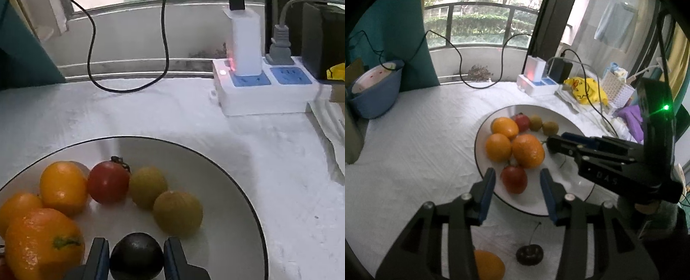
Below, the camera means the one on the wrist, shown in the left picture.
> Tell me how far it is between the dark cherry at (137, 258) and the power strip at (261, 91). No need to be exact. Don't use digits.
Seven inches.
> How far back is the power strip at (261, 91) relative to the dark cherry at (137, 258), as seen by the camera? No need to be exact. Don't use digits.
Four inches.
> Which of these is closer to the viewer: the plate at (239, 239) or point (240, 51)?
The plate at (239, 239).
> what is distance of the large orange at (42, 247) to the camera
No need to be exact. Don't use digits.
Four inches.
